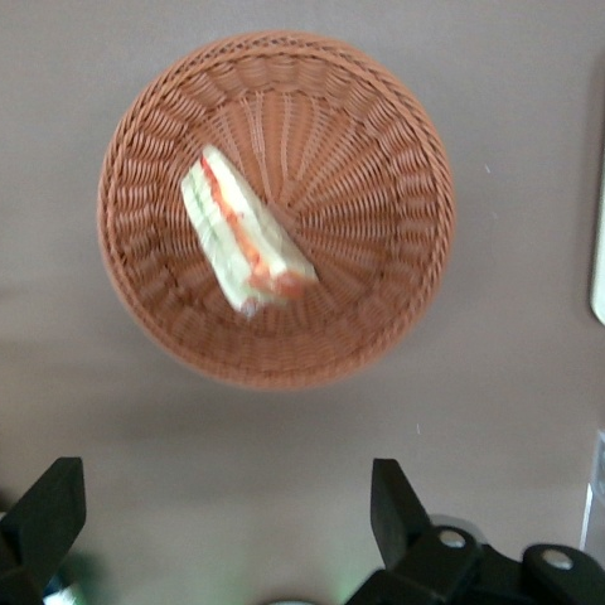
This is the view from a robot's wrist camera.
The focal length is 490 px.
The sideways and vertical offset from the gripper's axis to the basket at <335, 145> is 2.8 inches to the right and 5.8 inches up.
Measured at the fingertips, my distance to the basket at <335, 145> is 13.0 inches.
